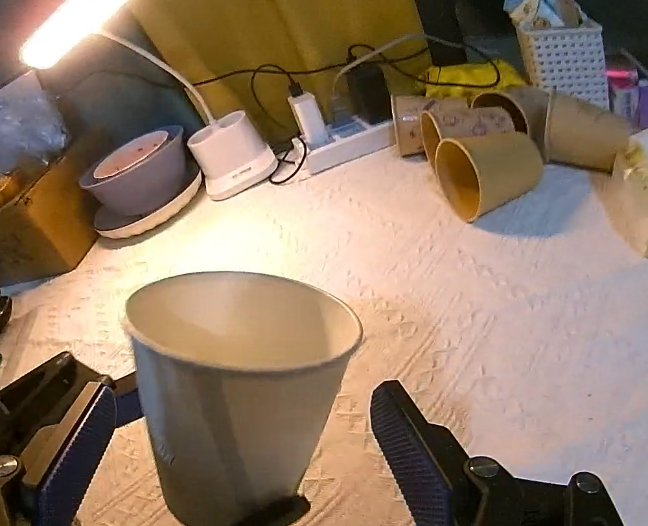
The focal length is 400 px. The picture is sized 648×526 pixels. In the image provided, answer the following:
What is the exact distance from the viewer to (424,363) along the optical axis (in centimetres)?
24.0

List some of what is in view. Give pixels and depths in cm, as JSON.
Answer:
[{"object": "cup", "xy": [241, 404], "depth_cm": 8.9}]

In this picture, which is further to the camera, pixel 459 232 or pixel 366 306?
pixel 459 232

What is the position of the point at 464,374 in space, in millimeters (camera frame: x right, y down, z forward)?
(87, 65, 224)

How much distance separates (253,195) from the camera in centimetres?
47.6

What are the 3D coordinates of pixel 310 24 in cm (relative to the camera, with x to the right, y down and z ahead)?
(-0.3, -29.1, 42.8)

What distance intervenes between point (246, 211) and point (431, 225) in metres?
0.219

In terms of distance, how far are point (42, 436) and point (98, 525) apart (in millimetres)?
199

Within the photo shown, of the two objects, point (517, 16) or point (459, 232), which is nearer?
point (459, 232)

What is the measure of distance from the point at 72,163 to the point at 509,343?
58.0 cm

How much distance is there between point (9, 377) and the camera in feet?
1.080

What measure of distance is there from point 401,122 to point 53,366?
14.84 inches

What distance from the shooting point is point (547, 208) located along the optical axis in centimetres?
30.4

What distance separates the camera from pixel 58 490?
60mm

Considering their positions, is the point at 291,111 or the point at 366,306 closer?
the point at 366,306

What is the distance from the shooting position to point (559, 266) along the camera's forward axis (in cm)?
25.8

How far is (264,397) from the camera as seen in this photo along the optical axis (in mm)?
89

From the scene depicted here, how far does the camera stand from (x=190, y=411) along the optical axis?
0.090 meters
